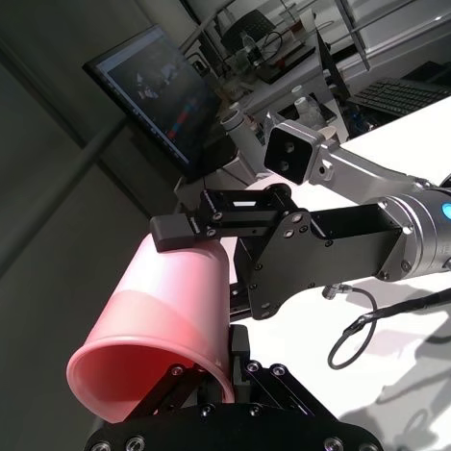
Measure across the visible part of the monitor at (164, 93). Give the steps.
Actual size ~ 38.3 cm
Edges: (119, 45), (207, 138)
Size in the image = sqrt((207 - 119)**2 + (138 - 45)**2) = 128 px
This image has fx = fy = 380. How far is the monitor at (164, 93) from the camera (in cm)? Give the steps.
Depth = focal length * actual size / size in the image = 380 * 38.3 / 128 = 113.7 cm
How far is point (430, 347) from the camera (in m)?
0.331
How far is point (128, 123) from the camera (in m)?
1.306
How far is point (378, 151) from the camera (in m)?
0.596
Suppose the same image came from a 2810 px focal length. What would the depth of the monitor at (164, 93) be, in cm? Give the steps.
Depth = focal length * actual size / size in the image = 2810 * 38.3 / 128 = 840.8 cm
